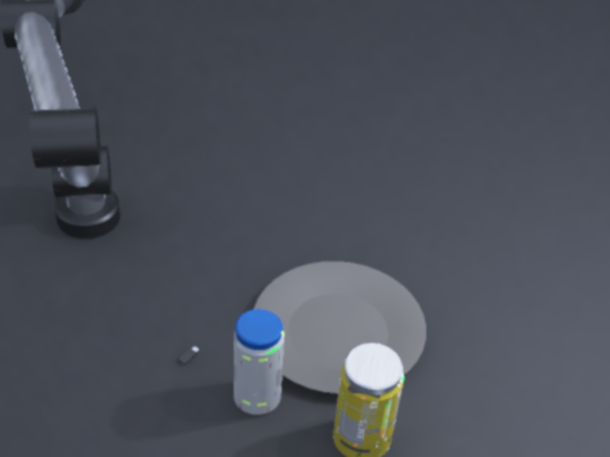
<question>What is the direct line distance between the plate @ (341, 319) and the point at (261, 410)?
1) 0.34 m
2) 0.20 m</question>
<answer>2</answer>
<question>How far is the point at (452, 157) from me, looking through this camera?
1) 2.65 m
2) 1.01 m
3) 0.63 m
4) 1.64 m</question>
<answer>4</answer>
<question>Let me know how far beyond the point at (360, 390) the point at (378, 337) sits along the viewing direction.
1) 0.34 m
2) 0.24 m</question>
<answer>2</answer>
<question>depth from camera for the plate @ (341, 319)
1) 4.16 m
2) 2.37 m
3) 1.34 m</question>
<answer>3</answer>
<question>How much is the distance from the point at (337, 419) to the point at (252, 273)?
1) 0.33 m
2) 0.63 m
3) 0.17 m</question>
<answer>1</answer>
